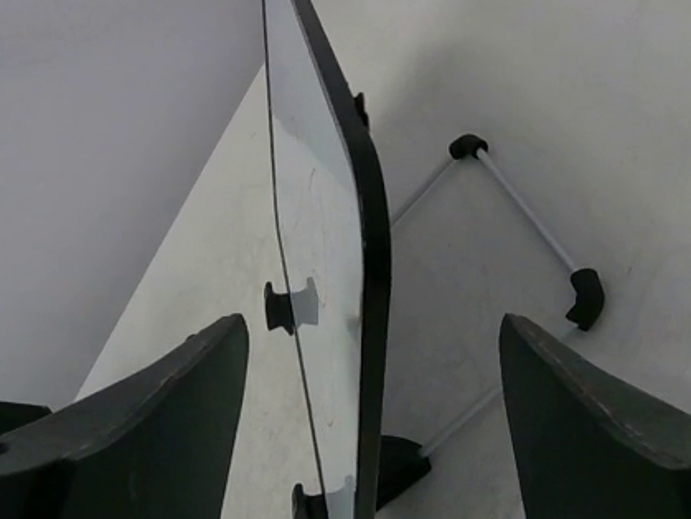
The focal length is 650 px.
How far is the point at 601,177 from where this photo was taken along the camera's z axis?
287 millimetres

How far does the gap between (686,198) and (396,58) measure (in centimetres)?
30.3

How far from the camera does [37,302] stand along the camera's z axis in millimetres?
754

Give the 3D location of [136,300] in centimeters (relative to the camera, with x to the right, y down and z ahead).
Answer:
(-23.5, 4.6, 73.5)

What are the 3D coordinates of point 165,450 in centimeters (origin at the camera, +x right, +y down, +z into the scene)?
(-2.6, 2.8, 9.6)

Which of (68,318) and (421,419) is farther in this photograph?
(68,318)

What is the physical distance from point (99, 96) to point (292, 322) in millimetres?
470

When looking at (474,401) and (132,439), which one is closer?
(132,439)

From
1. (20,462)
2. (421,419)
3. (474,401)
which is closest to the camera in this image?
(20,462)

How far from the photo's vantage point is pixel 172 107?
0.776 m

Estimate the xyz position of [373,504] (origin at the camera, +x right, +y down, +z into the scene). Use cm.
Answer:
(0.8, 6.7, 17.4)

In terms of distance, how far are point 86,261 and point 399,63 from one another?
1.536 feet

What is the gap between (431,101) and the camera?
1.417 feet

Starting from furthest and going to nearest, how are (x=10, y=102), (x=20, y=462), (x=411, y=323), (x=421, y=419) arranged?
(x=10, y=102) → (x=411, y=323) → (x=421, y=419) → (x=20, y=462)

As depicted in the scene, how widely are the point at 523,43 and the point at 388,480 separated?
26.2 cm

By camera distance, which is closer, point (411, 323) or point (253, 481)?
point (411, 323)

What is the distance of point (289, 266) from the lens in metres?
0.403

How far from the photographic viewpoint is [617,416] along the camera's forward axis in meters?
0.086

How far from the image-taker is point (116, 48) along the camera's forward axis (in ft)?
2.415

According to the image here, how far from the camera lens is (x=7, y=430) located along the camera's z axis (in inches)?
16.36

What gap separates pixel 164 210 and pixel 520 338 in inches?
28.23

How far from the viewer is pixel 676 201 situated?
0.822 ft

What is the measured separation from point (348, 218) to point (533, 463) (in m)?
0.062
